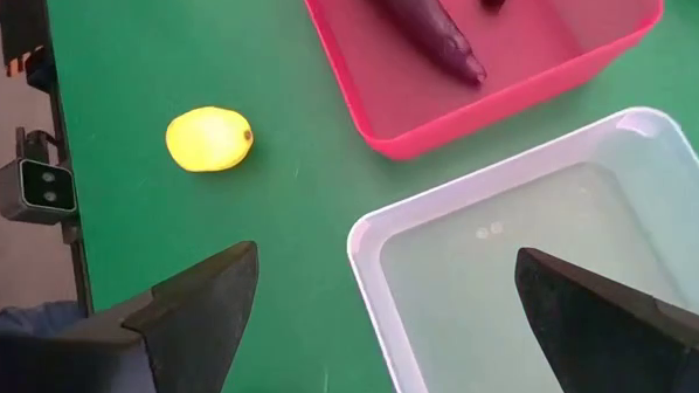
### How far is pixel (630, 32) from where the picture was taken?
About 225 mm.

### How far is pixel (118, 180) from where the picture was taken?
About 338 mm.

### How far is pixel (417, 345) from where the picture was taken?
About 257 mm.

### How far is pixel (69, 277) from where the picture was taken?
About 349 mm.

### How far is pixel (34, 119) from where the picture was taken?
About 390 mm.

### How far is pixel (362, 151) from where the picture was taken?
About 296 mm.

